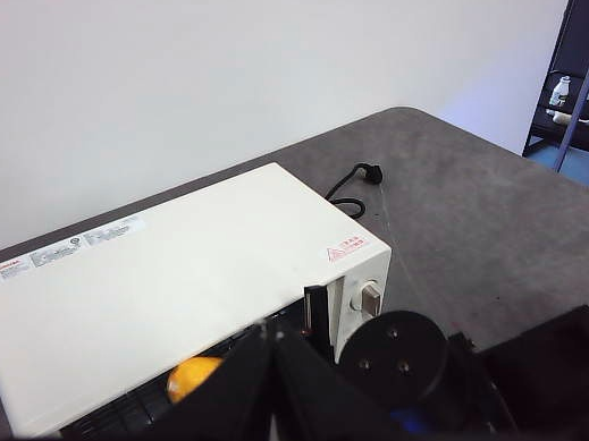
[request] Is the oven at pixel 173,289 on the gripper's right or left side?
[reply] left
[request] What is the projected distance from the fingertips to the oven at pixel 173,289 along the approach direction, in cm? Leave out the unit.
[reply] 31.0
